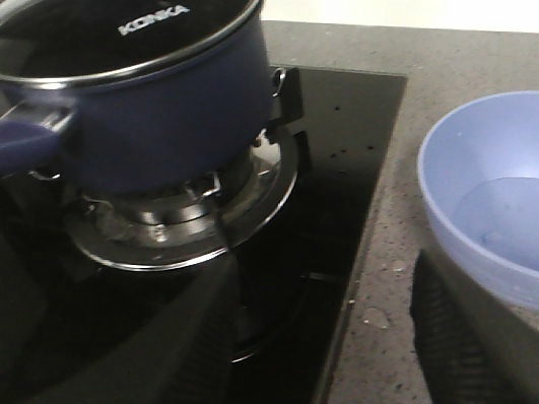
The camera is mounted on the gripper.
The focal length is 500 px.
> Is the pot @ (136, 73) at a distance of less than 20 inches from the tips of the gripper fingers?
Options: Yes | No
Yes
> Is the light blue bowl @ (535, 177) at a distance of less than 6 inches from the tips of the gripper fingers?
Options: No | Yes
No
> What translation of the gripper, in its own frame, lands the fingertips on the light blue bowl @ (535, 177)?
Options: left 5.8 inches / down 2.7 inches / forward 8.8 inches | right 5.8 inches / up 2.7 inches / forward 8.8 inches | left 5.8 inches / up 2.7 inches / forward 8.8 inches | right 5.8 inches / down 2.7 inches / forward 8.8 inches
right 5.8 inches / down 2.7 inches / forward 8.8 inches
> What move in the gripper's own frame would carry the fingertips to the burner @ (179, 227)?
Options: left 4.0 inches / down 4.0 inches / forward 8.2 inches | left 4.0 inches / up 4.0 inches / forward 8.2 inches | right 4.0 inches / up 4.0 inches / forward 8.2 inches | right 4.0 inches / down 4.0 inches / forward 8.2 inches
left 4.0 inches / down 4.0 inches / forward 8.2 inches
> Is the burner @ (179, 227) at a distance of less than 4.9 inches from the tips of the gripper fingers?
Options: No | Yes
No
